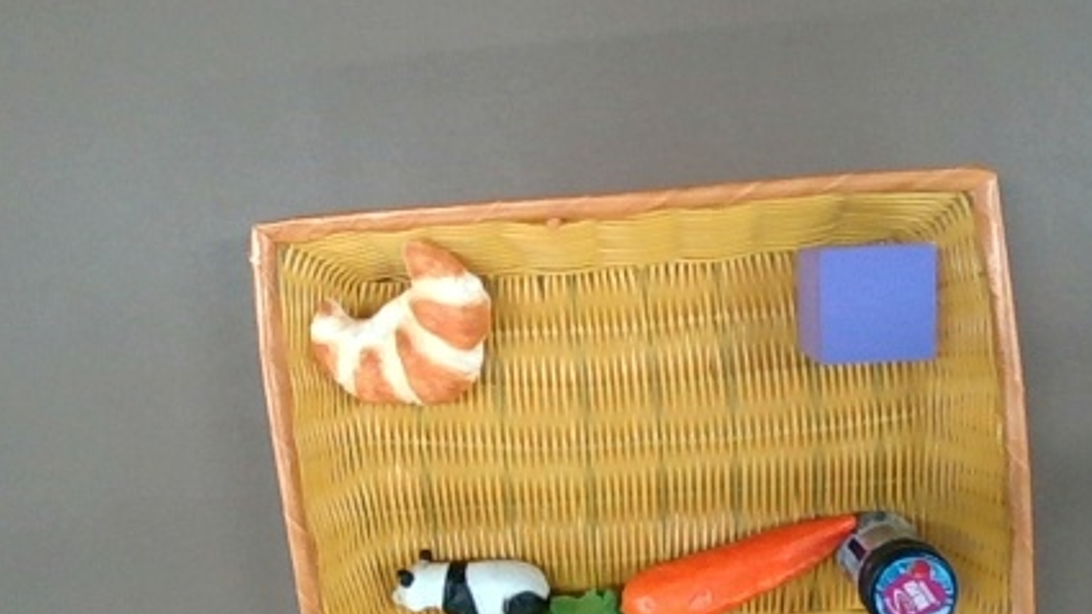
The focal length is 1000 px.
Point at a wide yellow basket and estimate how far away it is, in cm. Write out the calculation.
Pixel: (646, 422)
Opposite edges: (280, 478), (1023, 425)
Apparent size = √((1023 - 280)² + (478 - 425)²) = 745 px
Physical size ≈ 39.8 cm
Distance = focal length × physical size / apparent size = 1000 × 39.8 / 745 = 53.4 cm
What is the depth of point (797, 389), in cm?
58.5
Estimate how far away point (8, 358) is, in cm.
60.1
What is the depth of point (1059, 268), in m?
0.58
